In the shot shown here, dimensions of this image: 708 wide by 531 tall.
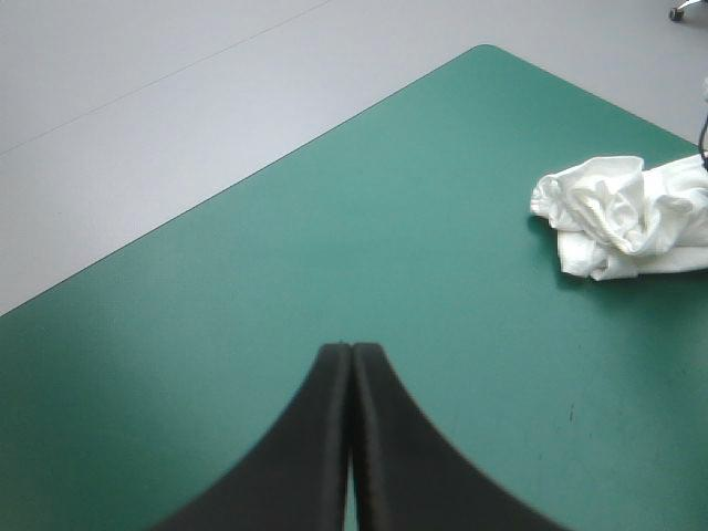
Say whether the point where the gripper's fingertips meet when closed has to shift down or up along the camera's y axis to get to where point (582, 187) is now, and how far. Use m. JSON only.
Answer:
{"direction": "up", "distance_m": 0.091}

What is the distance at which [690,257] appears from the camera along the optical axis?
619mm

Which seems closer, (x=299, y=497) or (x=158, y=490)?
(x=299, y=497)

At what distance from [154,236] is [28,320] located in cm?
17.3

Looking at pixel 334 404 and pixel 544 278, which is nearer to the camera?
pixel 334 404

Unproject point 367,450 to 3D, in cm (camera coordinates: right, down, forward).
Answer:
(0.3, 3.2, 8.3)

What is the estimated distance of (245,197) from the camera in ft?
2.50

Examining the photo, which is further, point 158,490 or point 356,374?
point 158,490

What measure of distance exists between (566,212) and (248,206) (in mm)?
412

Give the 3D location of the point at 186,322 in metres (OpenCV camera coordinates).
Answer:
(-0.189, 0.098, 0.637)

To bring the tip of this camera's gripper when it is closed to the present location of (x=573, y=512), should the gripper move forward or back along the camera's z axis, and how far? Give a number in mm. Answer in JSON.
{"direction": "forward", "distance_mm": 366}

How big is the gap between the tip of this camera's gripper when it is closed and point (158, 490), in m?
0.48

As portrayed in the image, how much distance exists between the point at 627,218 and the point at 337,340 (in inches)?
13.69

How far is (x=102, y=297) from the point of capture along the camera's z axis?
66.7cm

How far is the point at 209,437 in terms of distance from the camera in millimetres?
548

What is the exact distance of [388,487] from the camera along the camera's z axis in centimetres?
6.7

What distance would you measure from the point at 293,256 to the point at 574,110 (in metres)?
0.49

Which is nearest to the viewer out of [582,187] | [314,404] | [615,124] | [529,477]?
[314,404]

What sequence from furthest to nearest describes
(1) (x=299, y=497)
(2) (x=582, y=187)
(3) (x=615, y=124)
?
1. (3) (x=615, y=124)
2. (2) (x=582, y=187)
3. (1) (x=299, y=497)

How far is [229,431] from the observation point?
0.55 meters

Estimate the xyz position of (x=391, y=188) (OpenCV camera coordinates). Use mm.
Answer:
(58, -69, 757)

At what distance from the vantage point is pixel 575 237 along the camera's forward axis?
2.173 feet

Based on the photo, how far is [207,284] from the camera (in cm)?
67.0

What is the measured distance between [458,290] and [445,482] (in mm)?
586

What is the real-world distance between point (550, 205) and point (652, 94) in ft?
1.35

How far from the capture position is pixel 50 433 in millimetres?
561

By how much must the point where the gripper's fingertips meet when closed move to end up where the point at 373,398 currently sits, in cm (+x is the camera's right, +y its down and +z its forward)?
(0.2, -0.4, -2.7)
